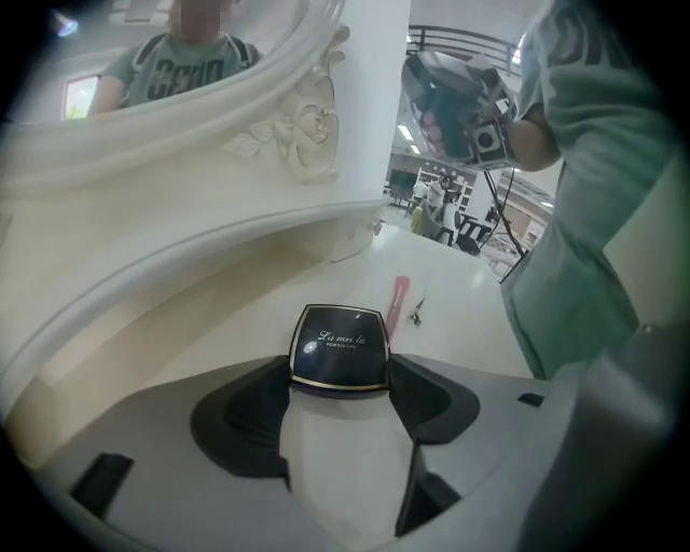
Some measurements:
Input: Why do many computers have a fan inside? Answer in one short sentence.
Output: The fan moves air to carry heat away from parts such as the processor.
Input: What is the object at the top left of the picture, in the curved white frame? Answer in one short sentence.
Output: It is a mirror showing the reflection of a person.
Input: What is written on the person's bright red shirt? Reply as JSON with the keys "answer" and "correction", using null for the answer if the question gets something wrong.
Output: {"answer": null, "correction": "The person's shirt is green, not bright red."}
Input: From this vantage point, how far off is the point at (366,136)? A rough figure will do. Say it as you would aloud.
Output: three hundred fifty-six millimetres
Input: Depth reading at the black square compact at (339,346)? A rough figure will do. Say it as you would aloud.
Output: ninety-one millimetres
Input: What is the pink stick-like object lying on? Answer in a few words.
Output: On the white tabletop
